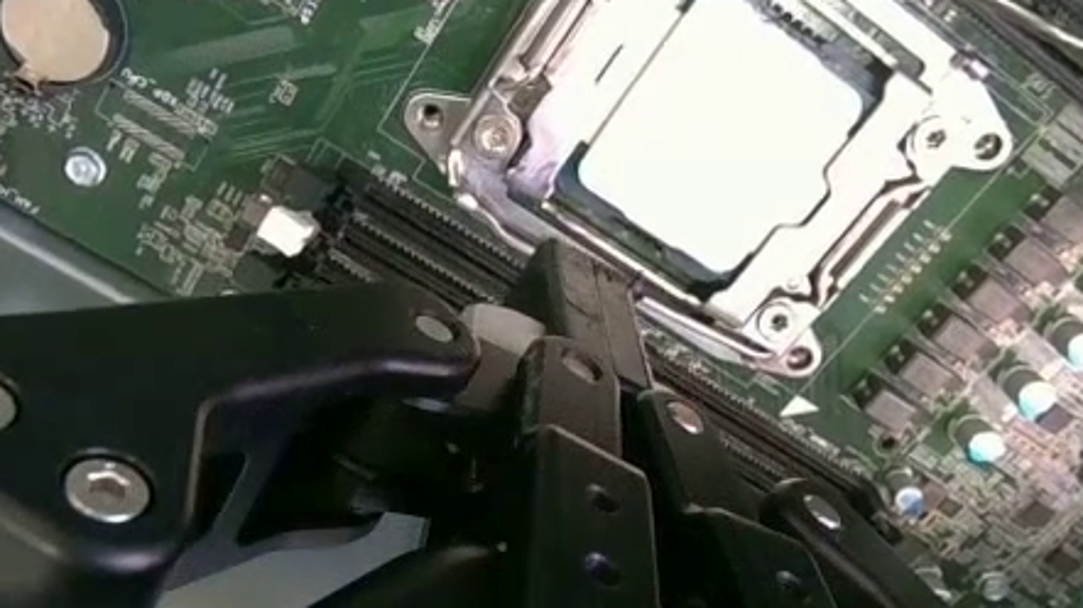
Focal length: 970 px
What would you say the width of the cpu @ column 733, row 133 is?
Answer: Around 44 millimetres.
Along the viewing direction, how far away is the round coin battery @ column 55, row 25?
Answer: Around 177 millimetres.
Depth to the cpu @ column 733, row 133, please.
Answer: Around 183 millimetres.
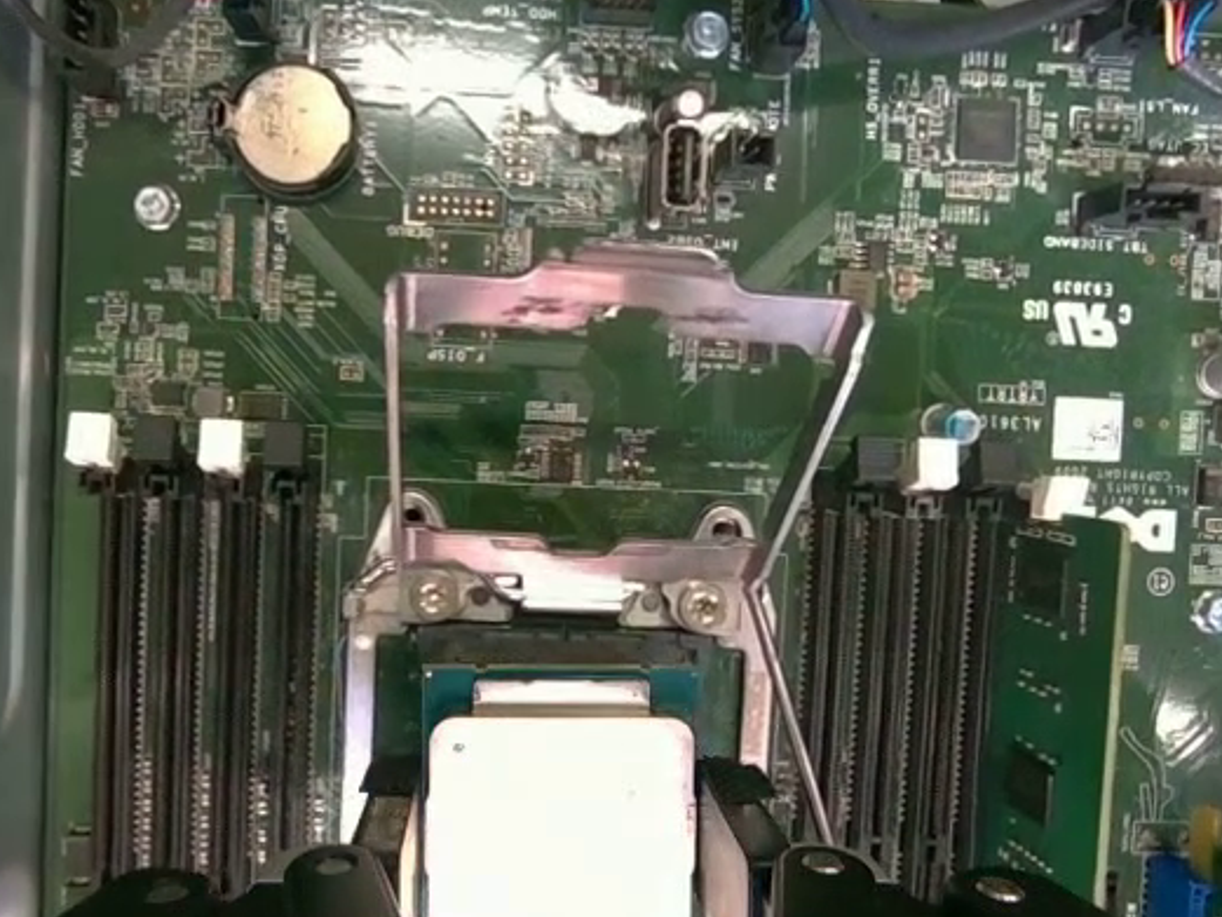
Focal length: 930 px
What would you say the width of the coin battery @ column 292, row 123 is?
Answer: Around 22 millimetres.
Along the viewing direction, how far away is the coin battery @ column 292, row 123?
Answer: Around 156 millimetres.
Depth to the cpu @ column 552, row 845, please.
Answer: Around 142 millimetres.
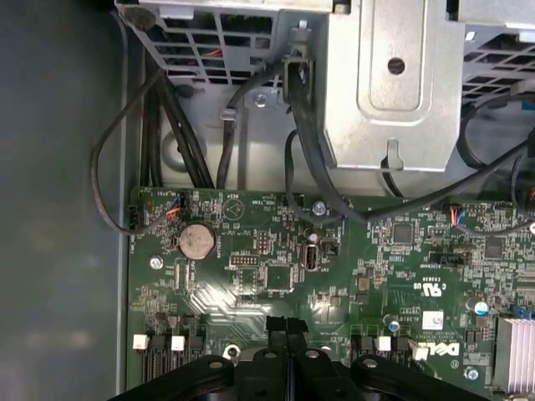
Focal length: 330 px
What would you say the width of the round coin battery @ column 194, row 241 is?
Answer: Around 20 millimetres.
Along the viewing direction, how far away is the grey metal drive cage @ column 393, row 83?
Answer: Around 114 millimetres.
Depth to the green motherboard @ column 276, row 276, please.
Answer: Around 199 millimetres.
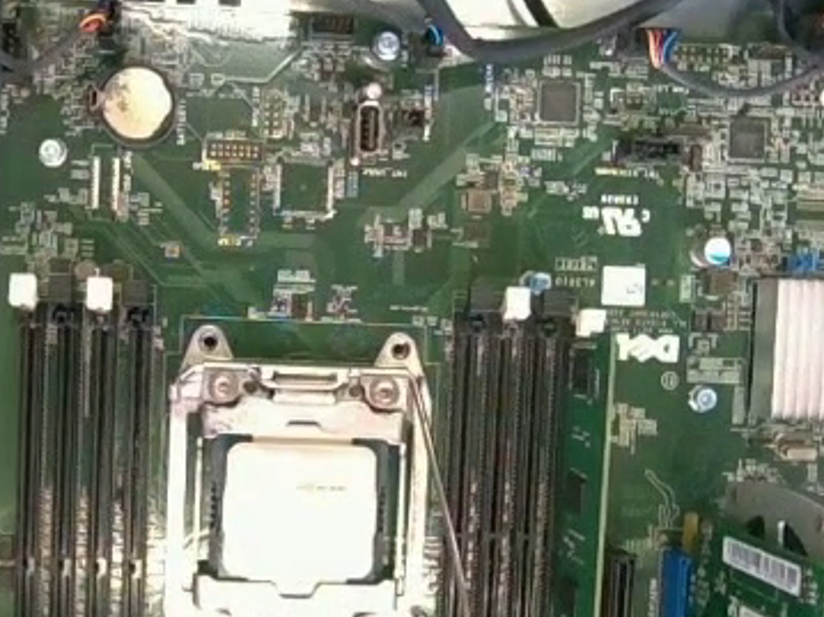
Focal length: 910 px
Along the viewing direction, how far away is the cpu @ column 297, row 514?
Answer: Around 262 millimetres.
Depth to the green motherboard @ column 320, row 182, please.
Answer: Around 267 millimetres.
